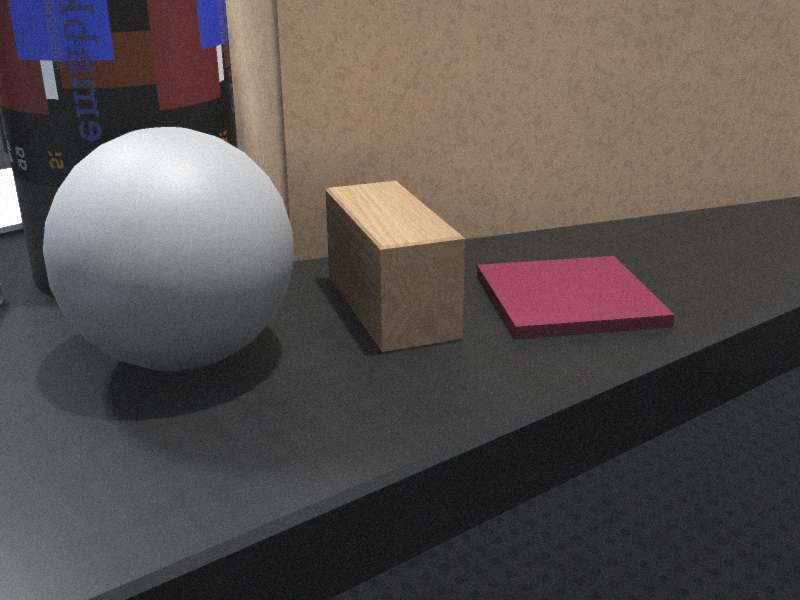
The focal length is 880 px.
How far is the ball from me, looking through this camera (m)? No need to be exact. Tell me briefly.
0.21 m, roughly.
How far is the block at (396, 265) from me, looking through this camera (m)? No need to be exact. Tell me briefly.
0.25 m, roughly.
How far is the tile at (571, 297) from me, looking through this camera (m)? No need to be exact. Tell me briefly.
0.28 m, roughly.
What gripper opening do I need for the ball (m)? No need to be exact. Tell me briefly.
0.06 m or so.
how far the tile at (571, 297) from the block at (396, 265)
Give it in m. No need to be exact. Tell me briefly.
Looks like 0.07 m.
